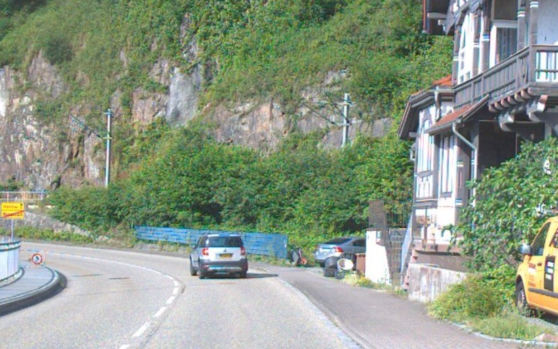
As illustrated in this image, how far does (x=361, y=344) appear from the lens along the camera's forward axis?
16.8 m

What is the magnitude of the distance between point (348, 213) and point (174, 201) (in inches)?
517

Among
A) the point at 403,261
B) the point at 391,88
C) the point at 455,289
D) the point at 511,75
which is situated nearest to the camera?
the point at 455,289

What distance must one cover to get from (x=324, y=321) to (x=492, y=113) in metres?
8.77

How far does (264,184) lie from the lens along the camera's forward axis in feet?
206

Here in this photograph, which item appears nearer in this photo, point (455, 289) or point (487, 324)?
point (487, 324)

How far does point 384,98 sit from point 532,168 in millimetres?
53036

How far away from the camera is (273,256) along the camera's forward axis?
168 ft

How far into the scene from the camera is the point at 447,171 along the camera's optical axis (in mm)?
30359

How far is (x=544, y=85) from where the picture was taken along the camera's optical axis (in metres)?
24.0

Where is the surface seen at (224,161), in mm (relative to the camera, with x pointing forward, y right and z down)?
(65712, -3309, -752)

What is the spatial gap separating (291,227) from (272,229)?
115cm

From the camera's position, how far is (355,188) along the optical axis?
57.8m

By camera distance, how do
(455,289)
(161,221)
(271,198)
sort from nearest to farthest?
(455,289) → (271,198) → (161,221)

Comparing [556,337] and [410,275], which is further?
[410,275]

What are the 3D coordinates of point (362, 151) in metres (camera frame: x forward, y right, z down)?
(62.00, 4.70, -1.22)

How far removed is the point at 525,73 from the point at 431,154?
7.66 meters

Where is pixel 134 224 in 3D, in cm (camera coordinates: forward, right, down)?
(7006, -927, 307)

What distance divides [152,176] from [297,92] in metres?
14.0

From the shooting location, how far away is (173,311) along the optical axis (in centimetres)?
2378

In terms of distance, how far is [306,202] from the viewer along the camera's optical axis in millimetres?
59887

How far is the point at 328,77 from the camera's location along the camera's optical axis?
79135mm

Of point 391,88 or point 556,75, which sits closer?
point 556,75
